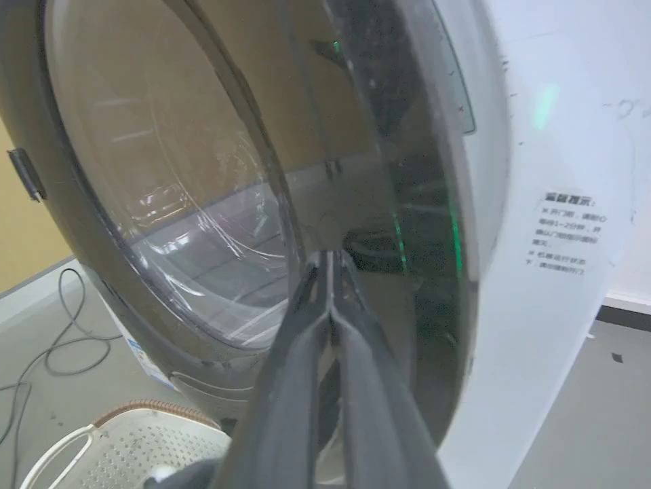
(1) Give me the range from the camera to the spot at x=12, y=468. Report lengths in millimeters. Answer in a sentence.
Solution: Along the camera's viewing axis, the spot at x=12, y=468 is 547 millimeters out.
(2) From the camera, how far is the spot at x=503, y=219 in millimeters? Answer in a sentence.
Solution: The distance between the camera and the spot at x=503, y=219 comes out to 190 millimeters.
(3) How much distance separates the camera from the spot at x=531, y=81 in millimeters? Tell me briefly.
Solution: The spot at x=531, y=81 sits 150 millimeters from the camera.
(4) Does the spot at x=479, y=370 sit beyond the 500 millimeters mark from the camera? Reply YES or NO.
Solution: NO
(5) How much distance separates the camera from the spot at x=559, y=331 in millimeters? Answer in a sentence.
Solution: Along the camera's viewing axis, the spot at x=559, y=331 is 209 millimeters out.
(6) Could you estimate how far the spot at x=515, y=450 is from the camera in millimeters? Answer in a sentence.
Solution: The distance from the camera to the spot at x=515, y=450 is 290 millimeters.
